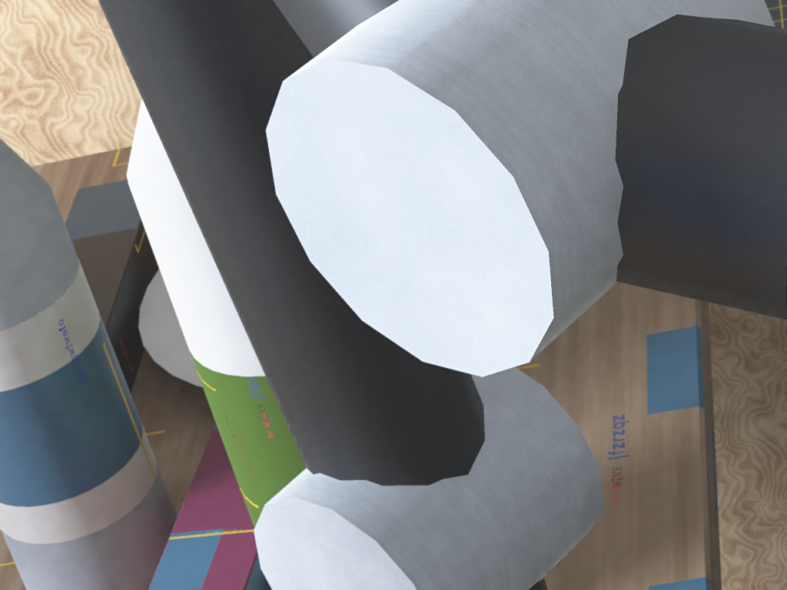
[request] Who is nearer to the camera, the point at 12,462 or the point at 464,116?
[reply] The point at 464,116 is nearer the lens.
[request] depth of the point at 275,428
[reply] The camera is 102.4cm from the point at 275,428.
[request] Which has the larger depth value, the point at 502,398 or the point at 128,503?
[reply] the point at 128,503
